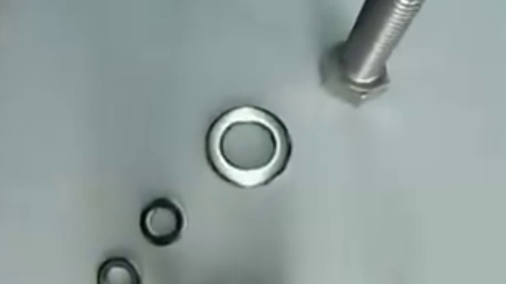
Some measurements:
Question: If I'm looking through this camera, how far away is the large bolt at [353, 66] (inches)?
Answer: 5.3

Question: If I'm looking through this camera, how far away is the small washer at [162, 207] (inches)?
Answer: 5.4

Question: Judging by the image, how wide do you think the small washer at [162, 207] is (inches)?
Answer: 0.7

